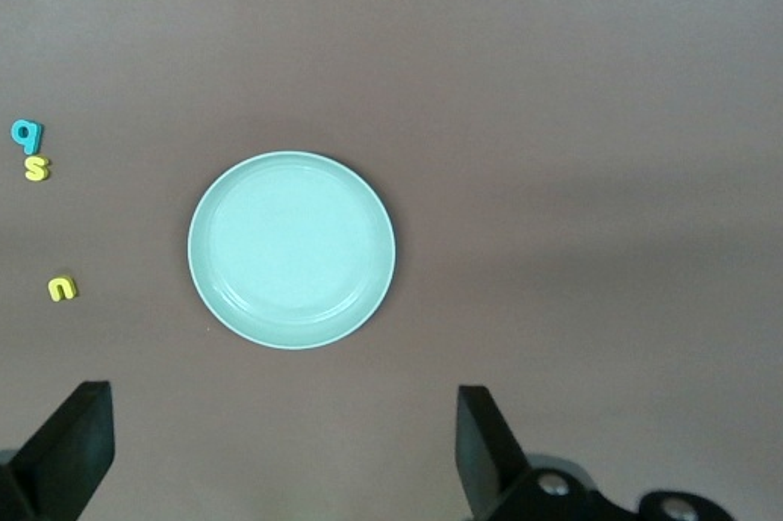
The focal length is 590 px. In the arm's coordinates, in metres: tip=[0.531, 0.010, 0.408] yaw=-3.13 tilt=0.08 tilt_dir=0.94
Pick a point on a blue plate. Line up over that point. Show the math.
Blue plate: at (290, 240)
Where the gripper would land: (333, 173)
Offset right in the image ≈ -0.045 m
Offset up in the image ≈ -0.068 m
Image right, in the arm's axes = (cos(yaw), sin(yaw)) = (cos(-3.13), sin(-3.13)) = (-1.000, -0.012)
Image up, in the arm's axes = (-sin(yaw), cos(yaw)) = (0.012, -1.000)
Move = offset right × image right + offset up × image up = -0.045 × (-1.000, -0.012) + (-0.068) × (0.012, -1.000) = (0.044, 0.069) m
Target = tip + move = (0.531, 0.010) + (0.044, 0.069) = (0.575, 0.079) m
Length of the move = √(0.044² + 0.069²) = 0.082 m
Lined up to begin with (within 0.02 m)? 0.082 ≥ 0.02, so no
